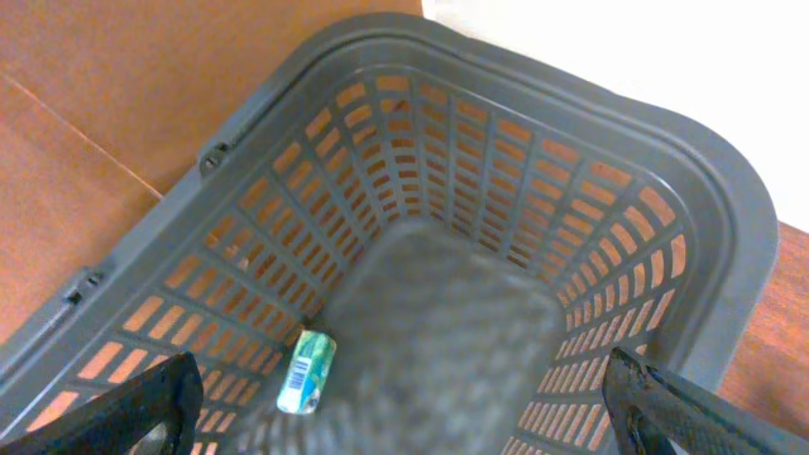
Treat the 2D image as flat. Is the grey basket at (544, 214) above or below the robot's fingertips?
In the 2D image, the grey basket at (544, 214) is above the robot's fingertips.

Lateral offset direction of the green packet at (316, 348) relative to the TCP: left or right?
left

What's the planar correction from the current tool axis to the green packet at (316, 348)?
Move 3.4 inches left and 8.1 inches down.

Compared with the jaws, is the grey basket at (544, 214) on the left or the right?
I'd say right.

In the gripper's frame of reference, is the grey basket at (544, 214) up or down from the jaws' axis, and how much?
It's 2.8 inches down.

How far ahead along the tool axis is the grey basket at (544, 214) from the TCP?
9.8 inches or so.

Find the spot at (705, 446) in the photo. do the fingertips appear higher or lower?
In the photo, the fingertips appear higher than the spot at (705, 446).

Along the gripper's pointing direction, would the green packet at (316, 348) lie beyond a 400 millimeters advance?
Nope

